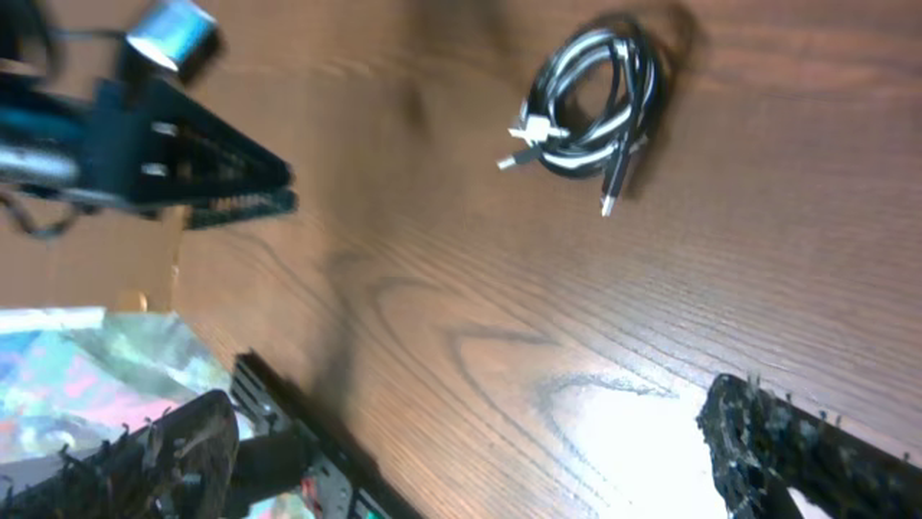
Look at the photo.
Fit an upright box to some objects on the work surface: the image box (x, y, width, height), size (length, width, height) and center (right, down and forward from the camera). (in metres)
- coiled black cable: [498, 14, 169, 202], [0.117, 0.086, 0.039], [0.084, -0.101, 0.299] m

